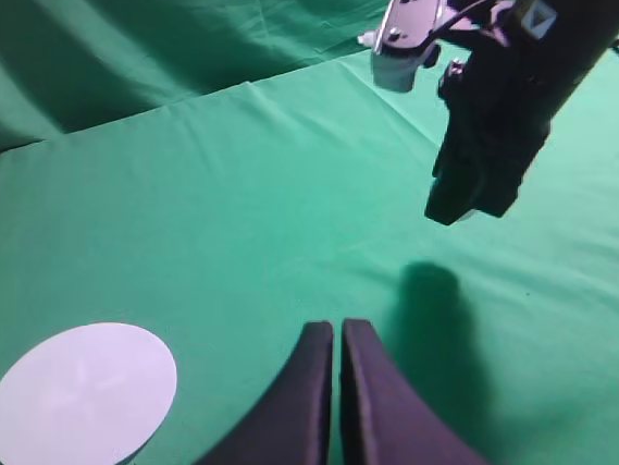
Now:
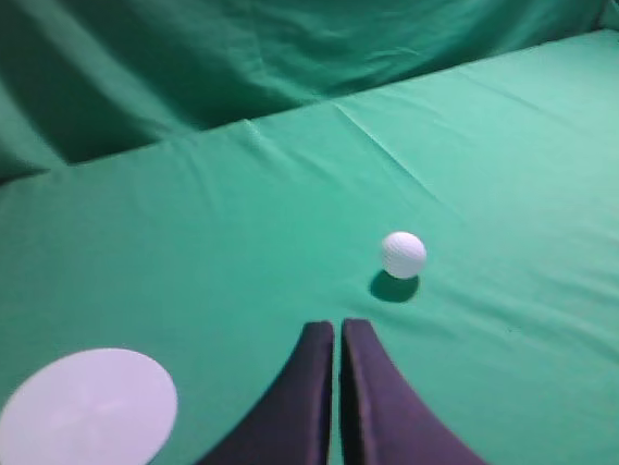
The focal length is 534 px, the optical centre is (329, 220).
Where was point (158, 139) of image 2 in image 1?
[157, 105]
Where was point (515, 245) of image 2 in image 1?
[533, 205]
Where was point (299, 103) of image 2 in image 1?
[303, 63]
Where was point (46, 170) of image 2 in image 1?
[40, 139]
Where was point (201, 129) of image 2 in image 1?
[202, 93]
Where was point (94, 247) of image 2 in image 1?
[91, 218]
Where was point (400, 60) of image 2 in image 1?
hidden
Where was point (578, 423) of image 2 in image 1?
[603, 391]
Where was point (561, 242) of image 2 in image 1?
[583, 200]
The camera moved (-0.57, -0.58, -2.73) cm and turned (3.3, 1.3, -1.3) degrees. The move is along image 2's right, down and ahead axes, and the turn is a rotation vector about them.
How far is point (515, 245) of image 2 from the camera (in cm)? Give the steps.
In image 1: (533, 205)
Lens distortion: small
Corrected for the turn = (533, 205) rotated by (-3.3, -1.3, 1.3) degrees = (519, 240)
Parallax in y = 240 - 245 = -5 px, too small to triangulate
Depth by eye ≈ 50.5 cm
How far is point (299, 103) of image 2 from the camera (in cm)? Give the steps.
In image 1: (303, 63)
Lens distortion: small
Corrected for the turn = (303, 63) rotated by (-3.3, -1.3, 1.3) degrees = (294, 95)
Parallax in y = 95 - 103 = -8 px, too small to triangulate
Depth by eye ≈ 82.5 cm
